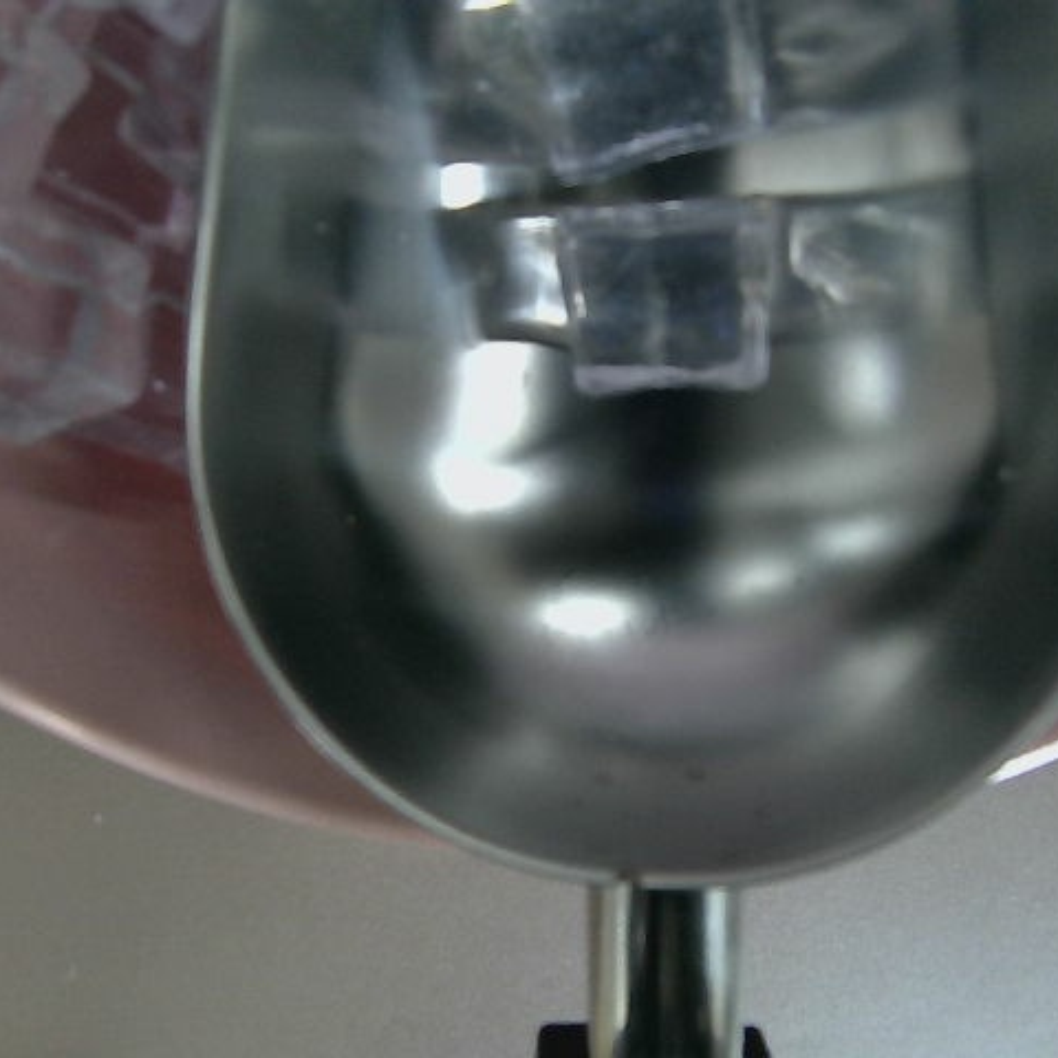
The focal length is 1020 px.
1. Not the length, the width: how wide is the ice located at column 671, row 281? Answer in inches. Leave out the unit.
0.9
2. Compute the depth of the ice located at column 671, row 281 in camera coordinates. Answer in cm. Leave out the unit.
12.0
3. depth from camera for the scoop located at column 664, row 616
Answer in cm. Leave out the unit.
11.6
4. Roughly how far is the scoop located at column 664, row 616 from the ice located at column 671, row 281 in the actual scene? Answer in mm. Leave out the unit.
39
